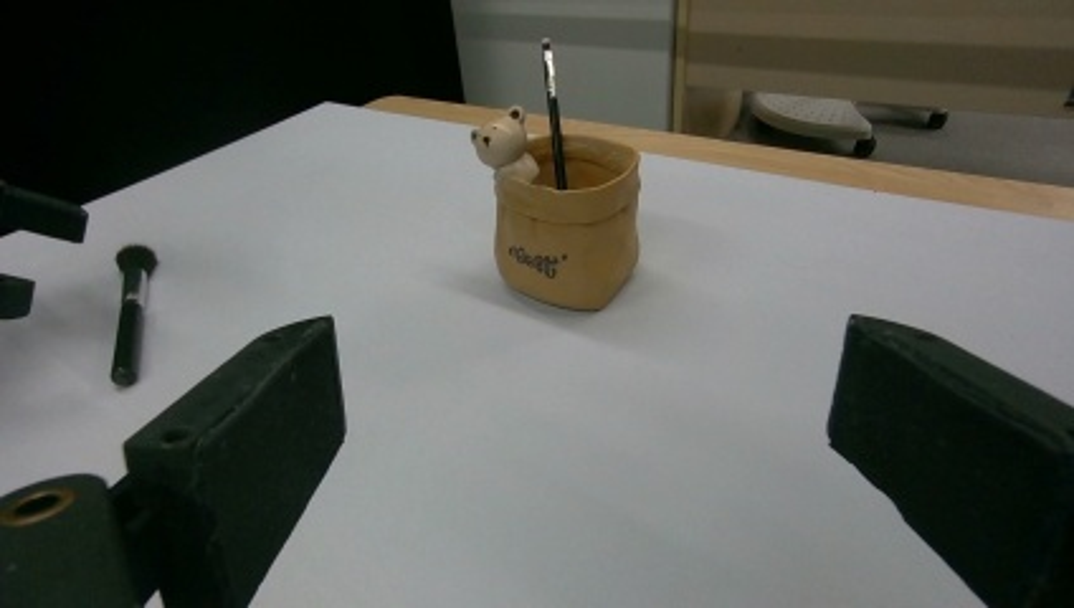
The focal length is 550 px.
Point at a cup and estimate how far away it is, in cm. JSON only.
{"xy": [566, 229], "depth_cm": 27.8}
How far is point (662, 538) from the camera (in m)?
0.204
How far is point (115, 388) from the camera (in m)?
0.302
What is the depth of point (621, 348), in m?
0.286
